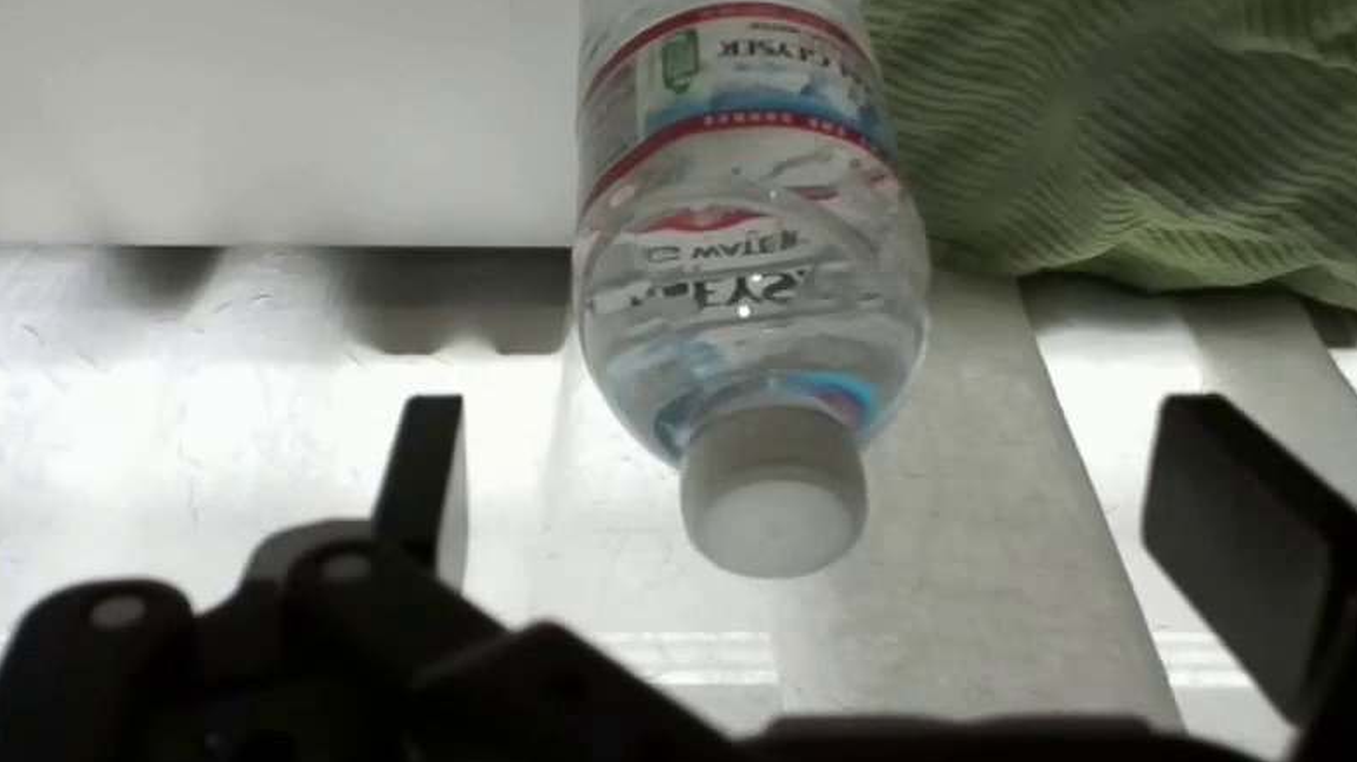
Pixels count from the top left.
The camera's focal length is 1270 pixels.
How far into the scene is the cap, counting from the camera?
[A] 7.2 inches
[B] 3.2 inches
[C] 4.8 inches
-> A
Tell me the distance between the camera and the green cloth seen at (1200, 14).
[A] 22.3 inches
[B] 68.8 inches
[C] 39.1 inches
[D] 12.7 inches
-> D
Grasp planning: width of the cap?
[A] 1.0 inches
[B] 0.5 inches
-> A
